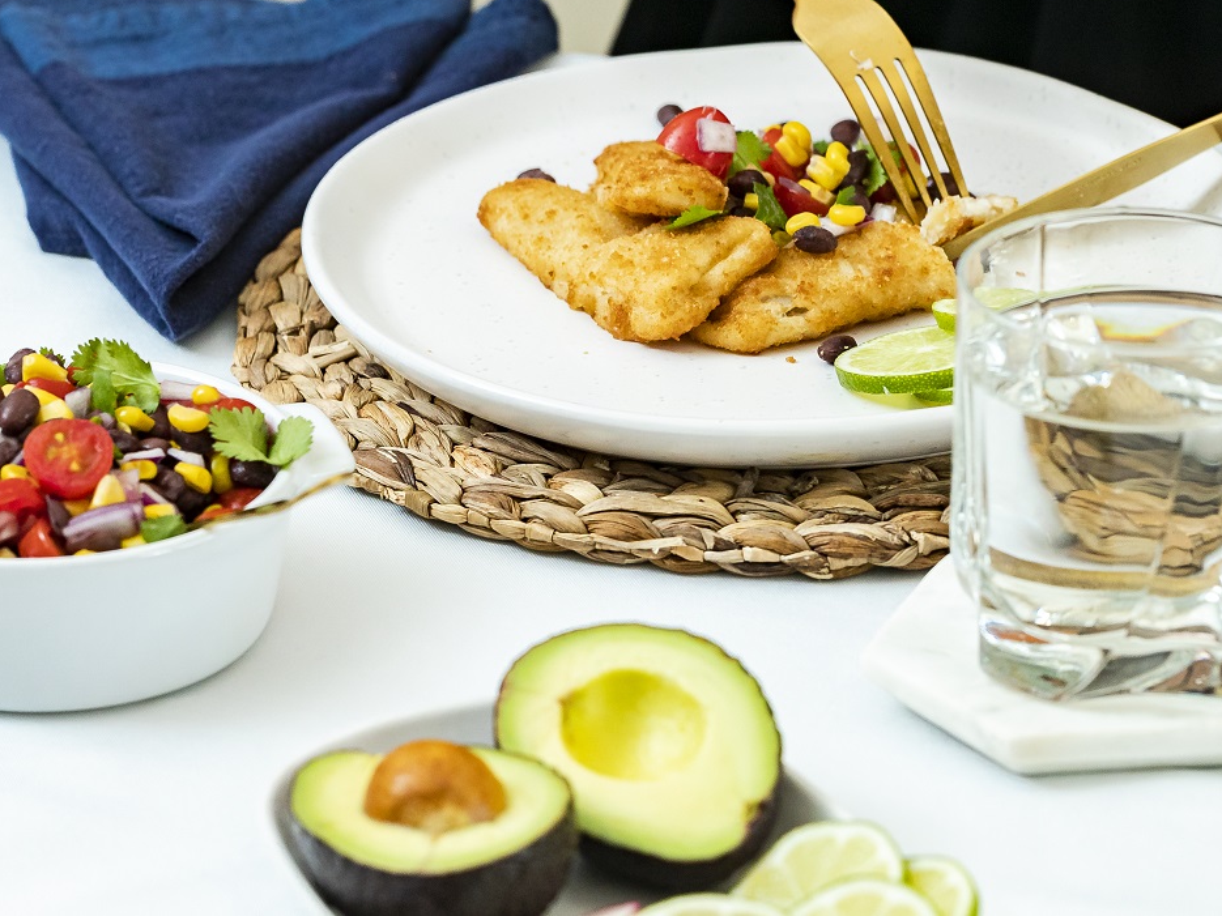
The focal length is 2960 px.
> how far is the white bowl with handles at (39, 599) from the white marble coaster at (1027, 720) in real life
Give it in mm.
Looks like 210 millimetres.
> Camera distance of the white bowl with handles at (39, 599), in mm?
That's 630 millimetres.
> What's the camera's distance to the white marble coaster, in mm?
Approximately 625 millimetres.
